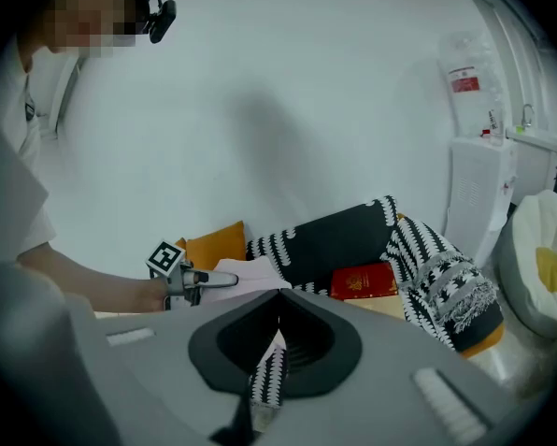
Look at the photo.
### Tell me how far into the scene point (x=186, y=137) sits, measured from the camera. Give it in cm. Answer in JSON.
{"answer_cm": 52.6}

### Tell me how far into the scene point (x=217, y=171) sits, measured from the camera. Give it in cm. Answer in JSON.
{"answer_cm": 59.6}

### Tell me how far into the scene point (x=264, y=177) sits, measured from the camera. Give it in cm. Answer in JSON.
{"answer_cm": 59.2}

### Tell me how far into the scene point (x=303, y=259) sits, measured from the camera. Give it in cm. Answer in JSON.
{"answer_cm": 67.3}

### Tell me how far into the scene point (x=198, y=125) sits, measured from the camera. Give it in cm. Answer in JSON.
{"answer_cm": 50.0}

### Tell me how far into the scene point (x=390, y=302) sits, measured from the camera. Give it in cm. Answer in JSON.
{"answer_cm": 39.5}

